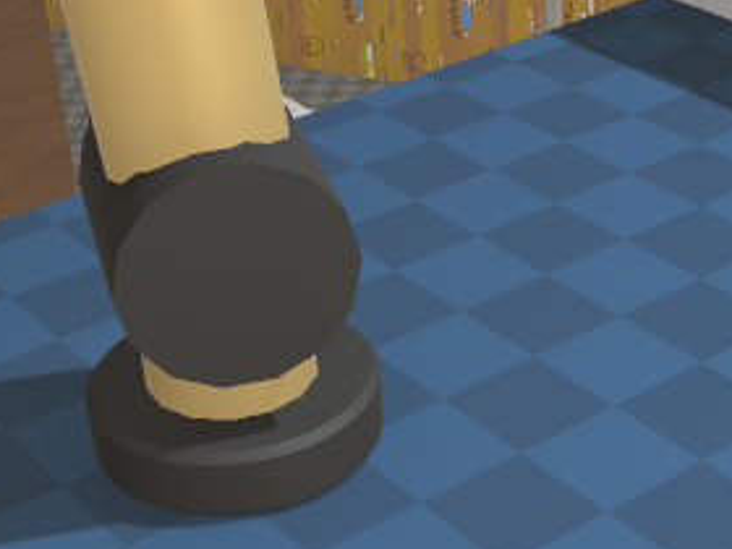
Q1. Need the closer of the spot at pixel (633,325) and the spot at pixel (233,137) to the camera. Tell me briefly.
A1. The spot at pixel (233,137), by the look of it.

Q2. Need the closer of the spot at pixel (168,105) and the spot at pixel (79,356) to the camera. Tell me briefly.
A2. The spot at pixel (168,105), by the look of it.

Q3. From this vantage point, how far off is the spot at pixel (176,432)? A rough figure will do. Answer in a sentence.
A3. It's about 0.75 m away.

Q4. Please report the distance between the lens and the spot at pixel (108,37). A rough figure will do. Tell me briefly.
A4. 0.67 m from the camera.

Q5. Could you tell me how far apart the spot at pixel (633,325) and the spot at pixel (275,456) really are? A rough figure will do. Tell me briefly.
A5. roughly 0.23 m

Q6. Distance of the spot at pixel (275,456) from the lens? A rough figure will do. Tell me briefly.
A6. Approximately 0.73 m.

